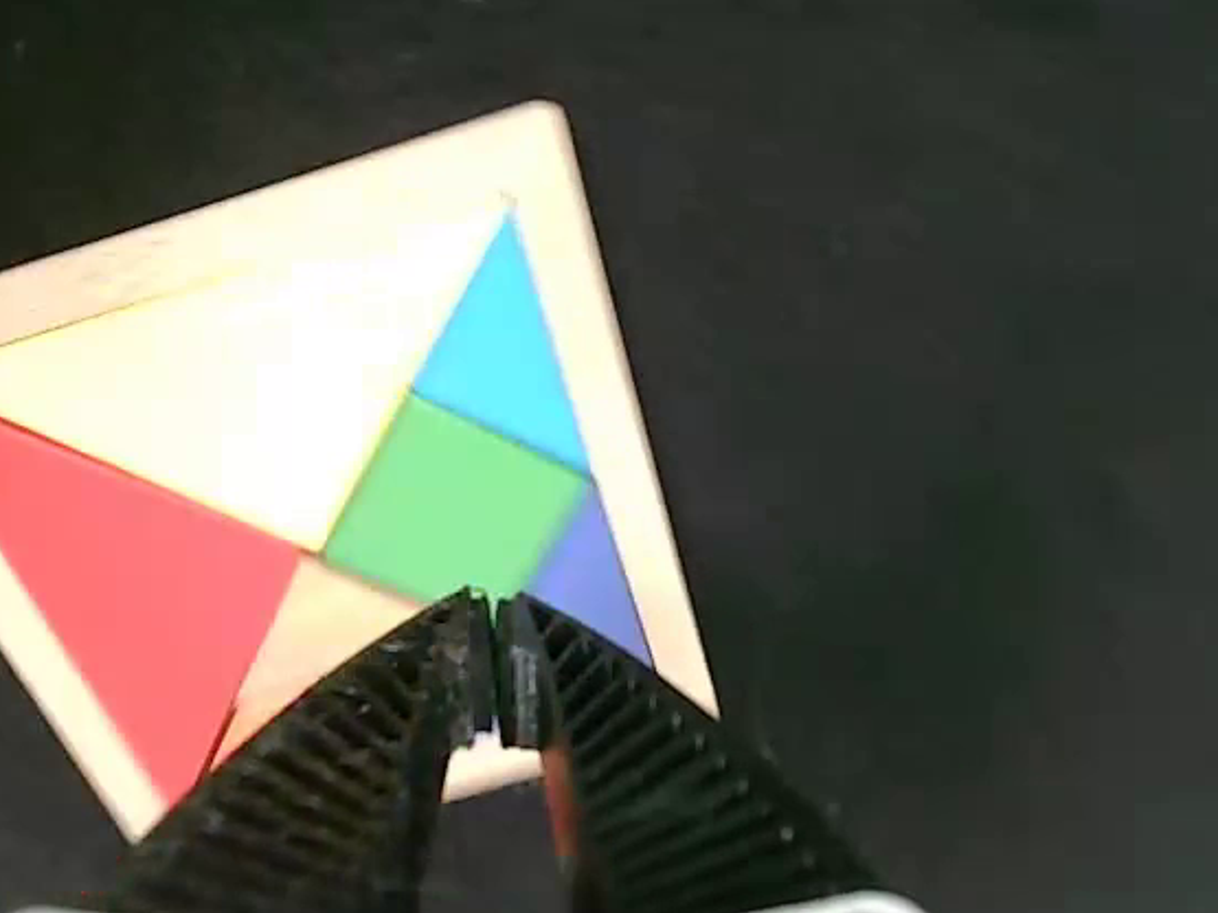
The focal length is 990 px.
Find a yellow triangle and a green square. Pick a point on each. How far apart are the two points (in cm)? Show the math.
Yellow triangle: pixel (244, 393), depth ≈ 17.2 cm
Green square: pixel (457, 505), depth ≈ 19.1 cm
Difference in the image plane ≈ 4.0 cm
Depth difference = 19.1 - 17.2 = 1.9 cm
Total distance = √(difference in the image plane² + depth difference²) = √(4.0² + 1.9²) = 4.4 cm
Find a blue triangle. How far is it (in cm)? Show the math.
Pixel: (492, 363)
Edges: (416, 385), (550, 344)
Size in pixels = √((550 - 416)² + (385 - 344)²) = 140 px
Actual size ≈ 2.5 cm
Distance from the camera = focal length × actual size / size in pixels = 990 × 2.5 / 140 = 17.7 cm
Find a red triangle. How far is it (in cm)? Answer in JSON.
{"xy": [161, 593], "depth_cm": 18.8}
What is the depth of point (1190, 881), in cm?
27.1
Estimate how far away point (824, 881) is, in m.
0.085
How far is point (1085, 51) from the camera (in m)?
0.176
